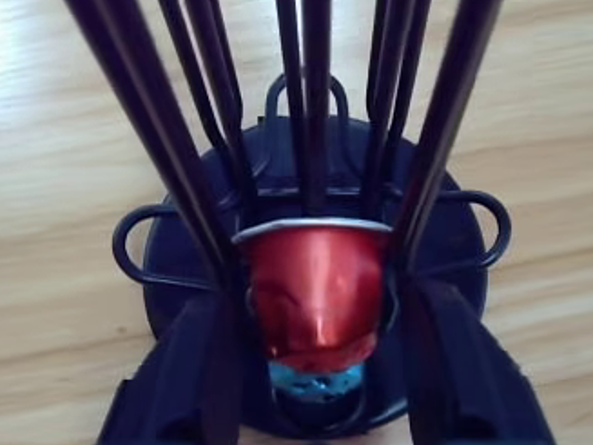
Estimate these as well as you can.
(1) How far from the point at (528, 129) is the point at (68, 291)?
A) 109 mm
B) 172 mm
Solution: B
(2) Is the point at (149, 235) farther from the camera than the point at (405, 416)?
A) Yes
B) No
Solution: A
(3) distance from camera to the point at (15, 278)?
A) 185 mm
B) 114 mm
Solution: A
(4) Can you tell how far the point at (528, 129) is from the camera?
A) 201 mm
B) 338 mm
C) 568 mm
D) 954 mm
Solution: A
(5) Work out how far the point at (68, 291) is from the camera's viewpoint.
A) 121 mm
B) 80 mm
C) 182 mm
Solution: C
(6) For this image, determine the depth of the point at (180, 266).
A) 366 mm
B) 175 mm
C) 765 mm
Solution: B
